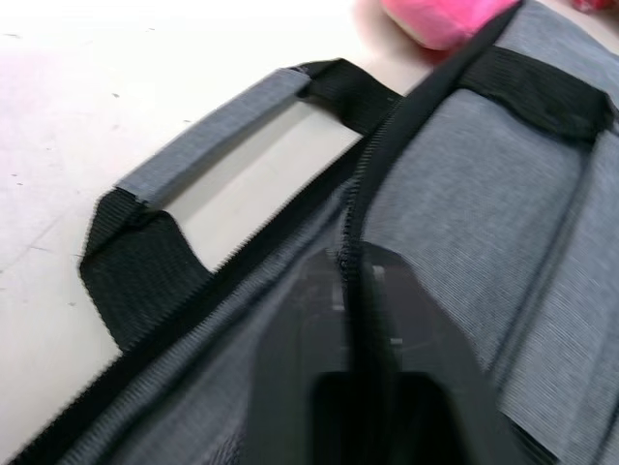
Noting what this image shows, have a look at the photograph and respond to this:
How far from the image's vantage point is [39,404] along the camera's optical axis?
0.093m

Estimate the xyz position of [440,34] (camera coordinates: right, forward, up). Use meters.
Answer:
(0.070, 0.203, 0.104)

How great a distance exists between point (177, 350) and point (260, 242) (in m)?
0.040

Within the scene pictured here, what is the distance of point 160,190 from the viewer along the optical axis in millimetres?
125

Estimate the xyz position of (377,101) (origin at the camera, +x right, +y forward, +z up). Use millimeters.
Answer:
(33, 185, 62)

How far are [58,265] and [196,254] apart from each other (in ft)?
0.128

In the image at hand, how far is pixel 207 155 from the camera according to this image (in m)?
0.139

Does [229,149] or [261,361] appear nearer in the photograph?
[261,361]

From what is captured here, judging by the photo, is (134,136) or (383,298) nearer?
(383,298)

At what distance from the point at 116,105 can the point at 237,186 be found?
0.179 feet

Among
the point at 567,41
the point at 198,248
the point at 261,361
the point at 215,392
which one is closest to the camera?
the point at 261,361

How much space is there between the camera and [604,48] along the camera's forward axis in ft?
0.597

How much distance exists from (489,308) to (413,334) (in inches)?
1.89

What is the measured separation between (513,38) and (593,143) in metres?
0.061

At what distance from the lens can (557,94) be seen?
149mm

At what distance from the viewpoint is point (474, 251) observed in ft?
0.352

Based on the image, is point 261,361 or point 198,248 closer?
point 261,361

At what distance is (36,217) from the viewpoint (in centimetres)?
11.4

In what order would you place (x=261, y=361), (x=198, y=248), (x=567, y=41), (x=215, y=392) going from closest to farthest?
(x=261, y=361) < (x=215, y=392) < (x=198, y=248) < (x=567, y=41)

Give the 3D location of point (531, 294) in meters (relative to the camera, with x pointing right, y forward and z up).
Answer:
(0.061, 0.104, -0.018)

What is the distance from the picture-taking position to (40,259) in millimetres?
109

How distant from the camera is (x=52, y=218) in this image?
116mm
